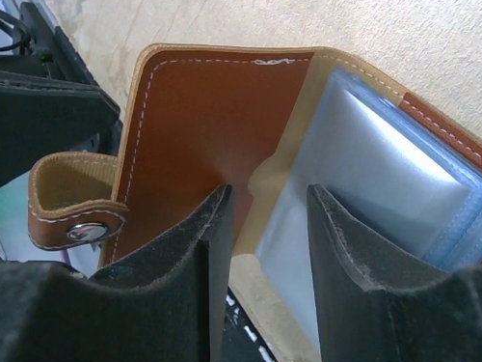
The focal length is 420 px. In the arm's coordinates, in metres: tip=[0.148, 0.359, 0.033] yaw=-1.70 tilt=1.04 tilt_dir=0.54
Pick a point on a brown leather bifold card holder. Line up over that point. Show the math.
Brown leather bifold card holder: at (223, 103)
Going straight down, the gripper lands at: (298, 186)
Error right in the image ~ 0.011 m, after correcting for the viewing angle (in raw pixels, the point is left of the landing spot)
Error up in the image ~ 0.033 m
Image right, in the arm's axes = (cos(yaw), sin(yaw)) = (cos(-1.70), sin(-1.70)) = (-0.129, -0.992)
Image up, in the arm's axes = (-sin(yaw), cos(yaw)) = (0.992, -0.129)
Move = error right * image right + error up * image up = 0.011 * (-0.129, -0.992) + 0.033 * (0.992, -0.129) = (0.031, -0.015) m
Target = tip + move = (0.148, 0.359) + (0.031, -0.015) = (0.179, 0.344) m
Length of the move = sqrt(0.031**2 + (-0.015)**2) = 0.034 m
Already lined up (within 0.02 m)? 0.034 >= 0.02, so no
